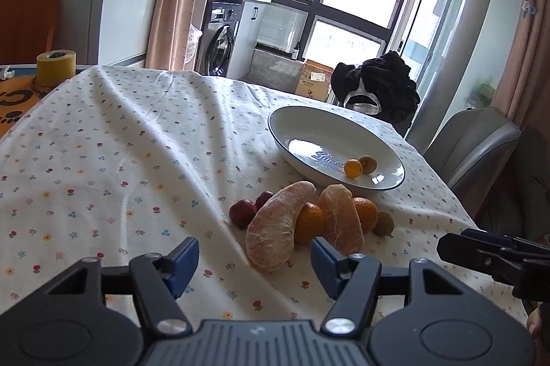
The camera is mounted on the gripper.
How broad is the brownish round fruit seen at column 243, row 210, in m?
Around 0.022 m across.
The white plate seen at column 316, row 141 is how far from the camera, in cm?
The camera is 43.0 cm from the white plate seen at column 316, row 141.
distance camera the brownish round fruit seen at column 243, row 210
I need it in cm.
Roughly 25.4 cm.
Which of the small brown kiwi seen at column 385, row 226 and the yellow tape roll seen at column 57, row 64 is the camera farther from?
the yellow tape roll
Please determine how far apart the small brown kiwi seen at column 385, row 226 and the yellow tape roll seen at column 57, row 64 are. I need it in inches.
Close to 22.0 in.
